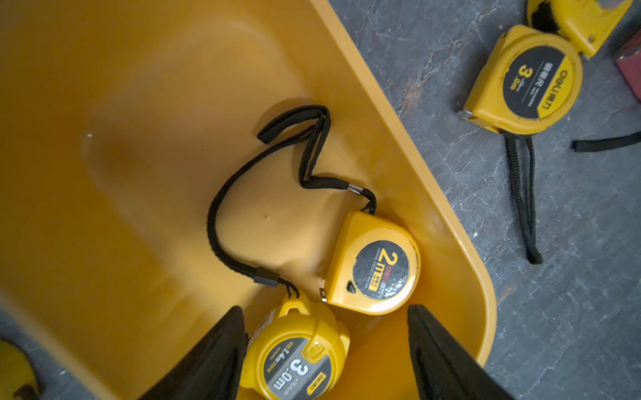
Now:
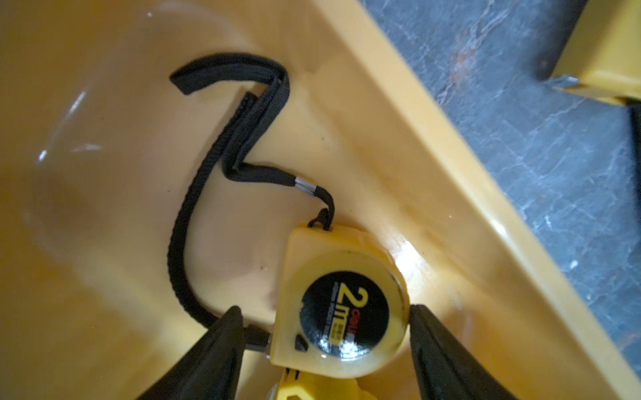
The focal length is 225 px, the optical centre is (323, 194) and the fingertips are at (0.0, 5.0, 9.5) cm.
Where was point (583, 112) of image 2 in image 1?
[480, 136]
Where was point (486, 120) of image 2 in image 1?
[425, 132]
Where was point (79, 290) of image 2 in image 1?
[116, 216]
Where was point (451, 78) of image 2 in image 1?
[405, 102]
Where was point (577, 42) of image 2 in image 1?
[474, 92]
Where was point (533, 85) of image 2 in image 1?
[452, 115]
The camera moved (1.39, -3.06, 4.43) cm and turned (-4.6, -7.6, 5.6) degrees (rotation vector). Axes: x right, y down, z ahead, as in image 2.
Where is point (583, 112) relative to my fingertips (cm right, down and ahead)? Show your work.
Same point in image 1: (480, 136)
Lens distortion: small
With the camera's turn undone = (480, 136) rotated by (4.6, 7.6, -5.6) degrees = (526, 89)
Disparity in x = 526 - 583 = -57 px
Pixels from centre = 526 - 323 = 203 px
Depth = (focal length * move right - pixels from centre * move ahead) / disparity = (225 * 1.39 - 203 * 4.43) / (-57) = (312.75 - 899.29) / (-57) = -586.54 / (-57) = 10.3 cm
Right of the camera ≈ 12.0 cm
Down from the camera ≈ -3.5 cm
Offset = (right, down, depth) - fingertips = (12.0, -3.5, 10.3) - (0.0, 5.0, 9.5) = (12.0, -8.5, 0.8) cm
Between the fingers? no
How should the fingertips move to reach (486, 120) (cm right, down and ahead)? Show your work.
Same point in image 1: (425, 132)
Lens distortion: small
With the camera's turn undone = (425, 132) rotated by (4.6, 7.6, -5.6) degrees = (459, 94)
Disparity in x = 459 - 486 = -27 px
Pixels from centre = 459 - 323 = 136 px
Depth = (focal length * move right - pixels from centre * move ahead) / disparity = (225 * 1.39 - 136 * 4.43) / (-27) = (312.75 - 602.48) / (-27) = -289.73 / (-27) = 10.7 cm
Right of the camera ≈ 7.8 cm
Down from the camera ≈ -3.3 cm
Offset = (right, down, depth) - fingertips = (7.8, -3.3, 10.7) - (0.0, 5.0, 9.5) = (7.8, -8.3, 1.2) cm
Between the fingers? no
